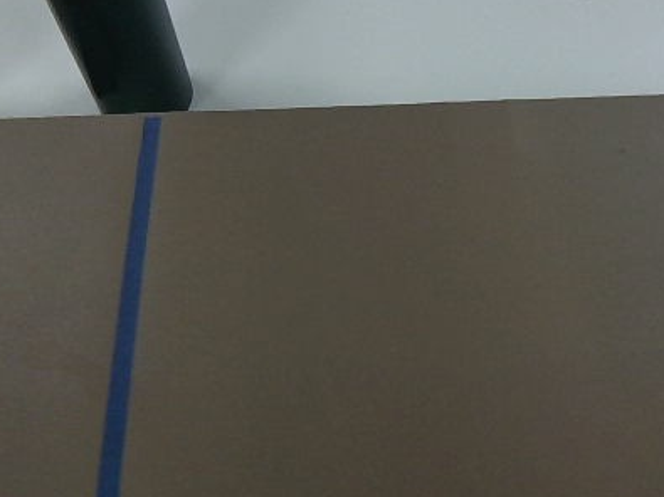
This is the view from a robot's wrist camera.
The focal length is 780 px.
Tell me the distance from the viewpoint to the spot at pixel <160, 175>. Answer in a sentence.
The camera sees the spot at pixel <160, 175> at a depth of 442 millimetres.
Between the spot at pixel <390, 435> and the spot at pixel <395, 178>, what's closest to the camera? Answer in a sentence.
Of the spot at pixel <390, 435> and the spot at pixel <395, 178>, the lower depth value goes to the spot at pixel <390, 435>.
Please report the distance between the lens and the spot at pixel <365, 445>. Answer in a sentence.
The camera's distance to the spot at pixel <365, 445> comes out to 361 millimetres.
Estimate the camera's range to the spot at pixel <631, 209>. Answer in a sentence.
The distance from the camera to the spot at pixel <631, 209> is 410 millimetres.
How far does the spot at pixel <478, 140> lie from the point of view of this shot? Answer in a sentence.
The camera is separated from the spot at pixel <478, 140> by 438 millimetres.
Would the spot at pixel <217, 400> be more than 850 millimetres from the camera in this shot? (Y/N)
N.
